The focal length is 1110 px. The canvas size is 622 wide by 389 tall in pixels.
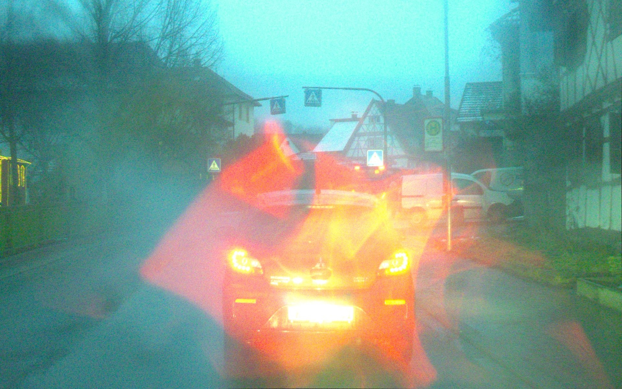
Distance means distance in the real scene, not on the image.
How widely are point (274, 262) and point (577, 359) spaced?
278 centimetres

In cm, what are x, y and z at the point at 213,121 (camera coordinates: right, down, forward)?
(-538, -385, 6227)

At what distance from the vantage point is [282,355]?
8586mm

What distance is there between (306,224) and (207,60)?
1146 inches

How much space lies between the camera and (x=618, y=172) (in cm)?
1828

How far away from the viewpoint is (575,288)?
14903 mm

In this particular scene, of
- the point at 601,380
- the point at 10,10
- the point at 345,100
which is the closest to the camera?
the point at 601,380

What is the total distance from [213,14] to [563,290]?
80.9 feet

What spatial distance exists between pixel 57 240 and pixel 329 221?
56.7 feet

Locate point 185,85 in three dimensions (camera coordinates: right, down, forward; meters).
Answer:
(-4.23, -3.58, 38.01)

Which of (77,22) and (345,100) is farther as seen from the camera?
(345,100)

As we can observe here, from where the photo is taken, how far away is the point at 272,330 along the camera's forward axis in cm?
859

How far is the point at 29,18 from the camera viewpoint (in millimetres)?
24310

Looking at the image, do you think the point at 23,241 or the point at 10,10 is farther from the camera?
the point at 10,10

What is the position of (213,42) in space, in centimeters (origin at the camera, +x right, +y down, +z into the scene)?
(-337, -518, 3920)

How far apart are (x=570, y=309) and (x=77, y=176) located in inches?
2236

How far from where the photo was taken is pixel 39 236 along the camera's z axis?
22910 millimetres

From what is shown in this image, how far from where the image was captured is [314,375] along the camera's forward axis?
27.9ft

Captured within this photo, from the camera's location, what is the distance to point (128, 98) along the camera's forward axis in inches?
1443

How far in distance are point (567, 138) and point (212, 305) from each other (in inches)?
659

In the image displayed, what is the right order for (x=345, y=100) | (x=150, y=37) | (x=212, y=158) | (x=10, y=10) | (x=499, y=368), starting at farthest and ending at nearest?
1. (x=212, y=158)
2. (x=345, y=100)
3. (x=150, y=37)
4. (x=10, y=10)
5. (x=499, y=368)

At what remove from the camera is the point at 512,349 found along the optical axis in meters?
9.83

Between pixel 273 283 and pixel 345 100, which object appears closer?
pixel 273 283
